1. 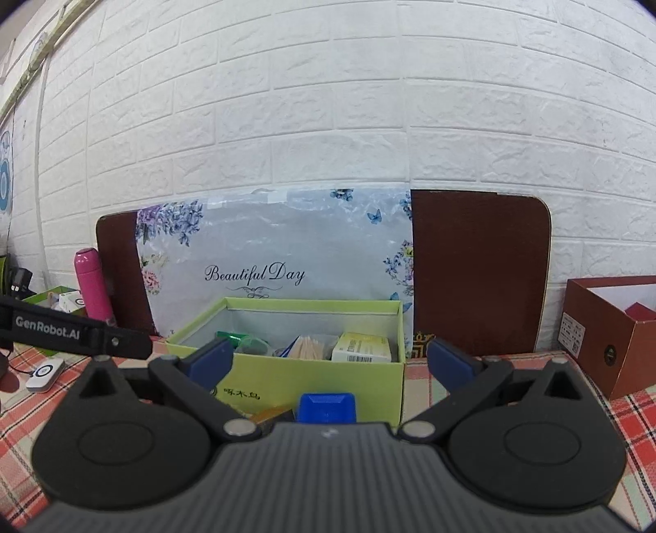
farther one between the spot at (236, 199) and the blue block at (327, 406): The spot at (236, 199)
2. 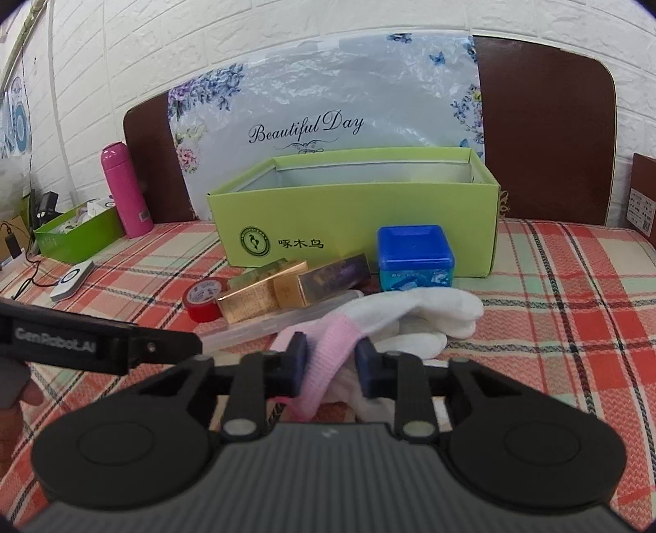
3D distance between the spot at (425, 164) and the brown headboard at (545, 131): 0.173 meters
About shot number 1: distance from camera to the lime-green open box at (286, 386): 0.295 meters
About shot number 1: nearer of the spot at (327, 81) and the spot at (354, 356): The spot at (354, 356)
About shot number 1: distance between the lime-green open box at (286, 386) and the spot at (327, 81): 0.404 meters
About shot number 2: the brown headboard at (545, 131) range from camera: 0.283 meters
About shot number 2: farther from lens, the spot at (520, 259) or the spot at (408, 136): The spot at (408, 136)
